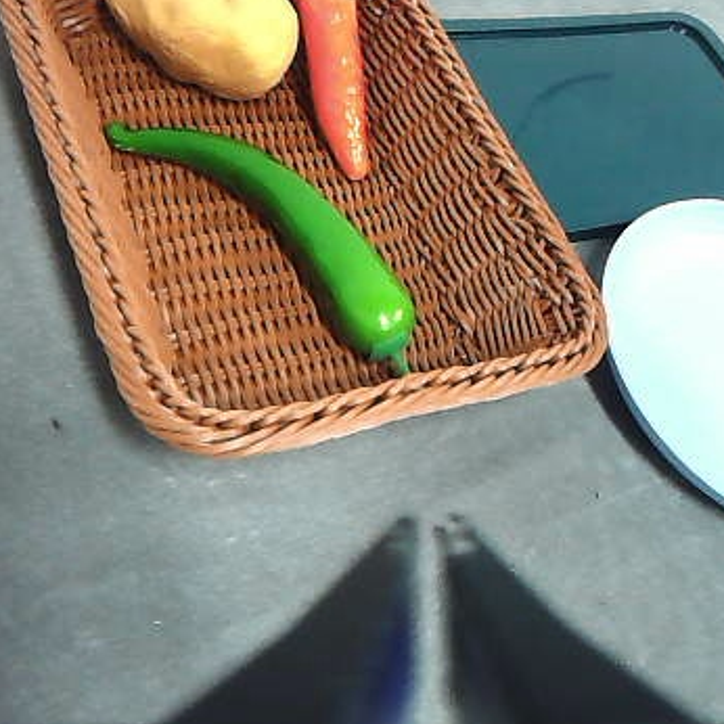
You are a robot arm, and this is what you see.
From the camera's perspective, if the gripper moves sideways to knock the pepper at [285, 227] aside, is the gripper side farthest from the pepper at [285, 227] its right or left?
=> right
Turn the image a quarter turn anticlockwise: which of the pepper at [285, 227] or the potato is then nearer the right-hand edge?
=> the pepper
